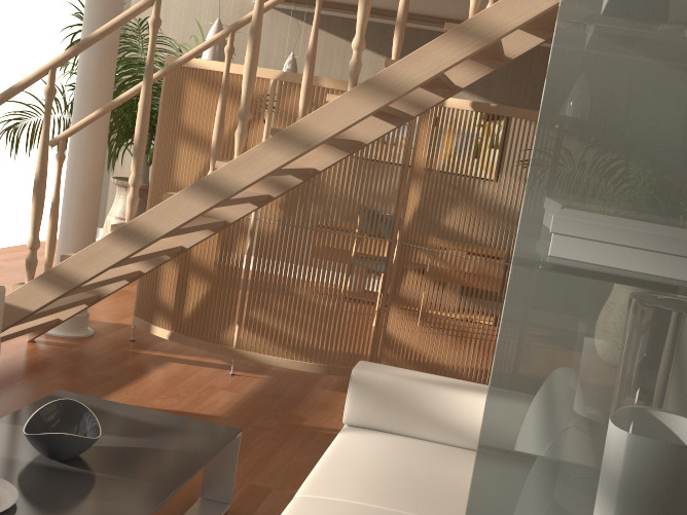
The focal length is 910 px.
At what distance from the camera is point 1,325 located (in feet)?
12.1

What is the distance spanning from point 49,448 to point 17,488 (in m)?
0.16

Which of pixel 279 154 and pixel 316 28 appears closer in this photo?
pixel 279 154

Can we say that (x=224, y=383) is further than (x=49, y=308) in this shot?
Yes

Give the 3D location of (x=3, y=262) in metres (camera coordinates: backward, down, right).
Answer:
(-7.02, 0.04, -2.57)

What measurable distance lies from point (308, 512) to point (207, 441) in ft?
2.48

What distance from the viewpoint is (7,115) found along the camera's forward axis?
7.06 m

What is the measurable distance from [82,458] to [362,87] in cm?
172

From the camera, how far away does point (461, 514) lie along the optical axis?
252 cm

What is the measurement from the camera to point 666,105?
92 cm

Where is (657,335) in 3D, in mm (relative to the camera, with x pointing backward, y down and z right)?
(-950, 83, 332)

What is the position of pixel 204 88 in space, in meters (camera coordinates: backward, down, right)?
(-4.92, -0.90, -0.74)

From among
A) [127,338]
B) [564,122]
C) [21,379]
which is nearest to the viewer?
[564,122]

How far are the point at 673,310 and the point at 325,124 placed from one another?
9.02ft

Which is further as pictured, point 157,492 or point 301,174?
point 301,174

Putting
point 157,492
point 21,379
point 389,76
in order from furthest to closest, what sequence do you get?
point 21,379 → point 389,76 → point 157,492

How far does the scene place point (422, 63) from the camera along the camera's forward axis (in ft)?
11.5

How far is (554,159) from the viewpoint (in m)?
0.95

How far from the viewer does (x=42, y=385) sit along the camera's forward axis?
14.1 ft

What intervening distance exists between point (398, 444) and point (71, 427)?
105 centimetres

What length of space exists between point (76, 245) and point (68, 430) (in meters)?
2.47

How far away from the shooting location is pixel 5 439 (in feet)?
9.29

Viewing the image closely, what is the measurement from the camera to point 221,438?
3116 mm
